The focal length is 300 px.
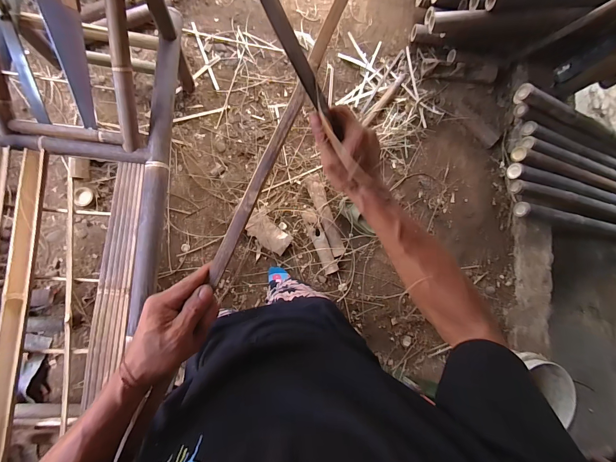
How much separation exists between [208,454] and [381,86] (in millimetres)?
1593

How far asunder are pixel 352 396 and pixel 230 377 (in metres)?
0.170

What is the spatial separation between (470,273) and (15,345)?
177.8 centimetres

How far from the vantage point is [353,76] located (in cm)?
151.6

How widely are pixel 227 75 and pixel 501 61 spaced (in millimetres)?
1401

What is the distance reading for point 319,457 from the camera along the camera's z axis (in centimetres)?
24.5

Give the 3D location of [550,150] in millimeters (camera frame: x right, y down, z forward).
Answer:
(1168, -390, 1467)

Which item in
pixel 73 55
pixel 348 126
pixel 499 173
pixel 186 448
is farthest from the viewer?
pixel 499 173

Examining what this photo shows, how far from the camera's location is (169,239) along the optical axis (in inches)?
51.65

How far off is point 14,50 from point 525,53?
2033mm

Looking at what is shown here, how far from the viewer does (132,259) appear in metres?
1.006

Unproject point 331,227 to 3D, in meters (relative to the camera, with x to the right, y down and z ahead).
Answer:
(0.109, -0.015, 1.390)

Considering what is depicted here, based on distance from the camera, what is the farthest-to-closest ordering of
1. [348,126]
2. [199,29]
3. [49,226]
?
[199,29] → [49,226] → [348,126]

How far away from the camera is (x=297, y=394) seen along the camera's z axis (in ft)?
1.094

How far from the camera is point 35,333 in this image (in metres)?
1.136

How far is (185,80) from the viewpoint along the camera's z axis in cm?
133.8

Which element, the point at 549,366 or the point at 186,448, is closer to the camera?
the point at 186,448

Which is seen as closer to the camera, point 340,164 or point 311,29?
point 340,164

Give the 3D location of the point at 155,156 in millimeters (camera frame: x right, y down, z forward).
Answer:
(-511, -251, 1020)

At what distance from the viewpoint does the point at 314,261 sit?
1.404 meters

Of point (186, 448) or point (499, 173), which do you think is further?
point (499, 173)

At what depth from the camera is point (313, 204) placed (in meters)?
1.407

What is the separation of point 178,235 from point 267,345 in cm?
102.1
